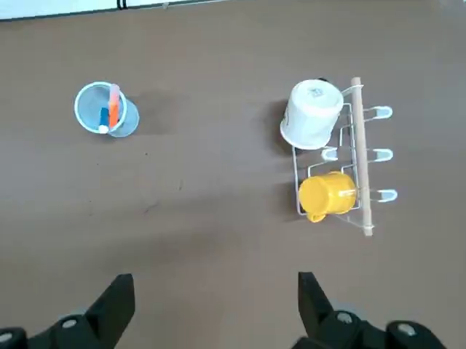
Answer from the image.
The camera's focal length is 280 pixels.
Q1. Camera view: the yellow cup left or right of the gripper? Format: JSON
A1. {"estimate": "right"}

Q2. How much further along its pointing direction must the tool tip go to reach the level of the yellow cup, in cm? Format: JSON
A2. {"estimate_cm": 29.1}

